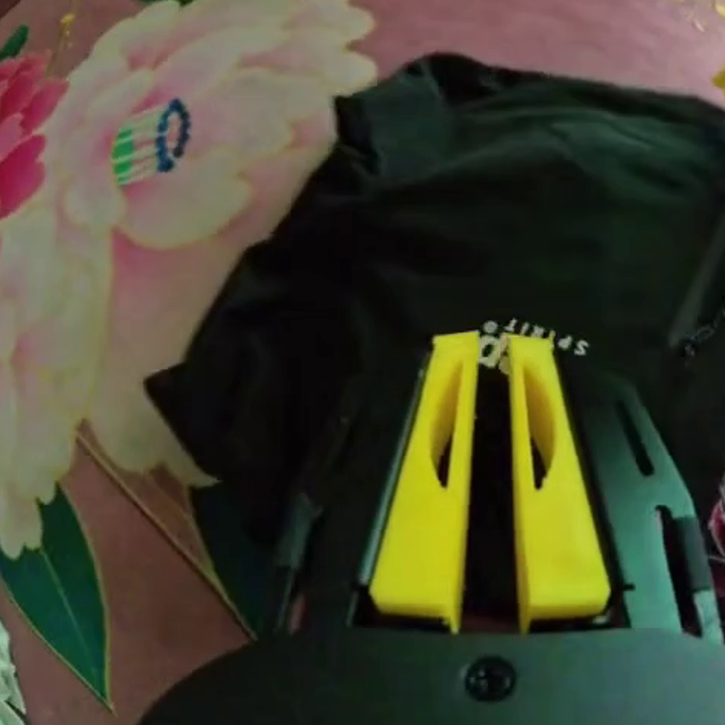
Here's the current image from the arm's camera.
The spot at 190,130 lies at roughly 0.400 metres from the camera.
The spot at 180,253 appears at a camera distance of 0.360 metres.
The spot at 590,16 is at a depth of 0.375 metres.
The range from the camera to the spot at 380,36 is 0.399 metres.
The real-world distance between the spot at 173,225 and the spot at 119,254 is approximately 0.060 metres.
